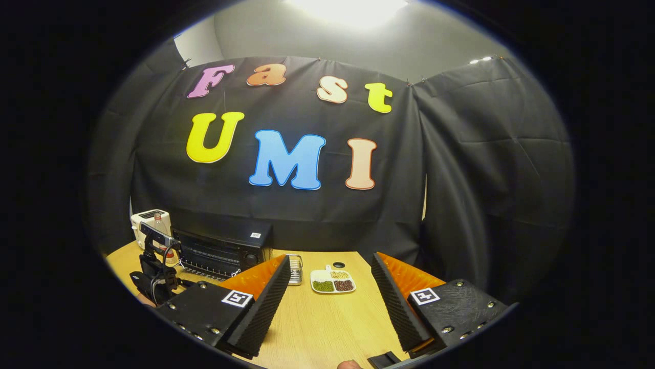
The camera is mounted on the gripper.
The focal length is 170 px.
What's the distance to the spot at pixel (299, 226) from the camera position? About 74.9 cm
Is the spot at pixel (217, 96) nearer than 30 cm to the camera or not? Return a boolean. False
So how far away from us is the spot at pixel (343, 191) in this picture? About 80.1 cm
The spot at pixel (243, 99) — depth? About 67.2 cm
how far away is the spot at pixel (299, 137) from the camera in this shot About 74.9 cm
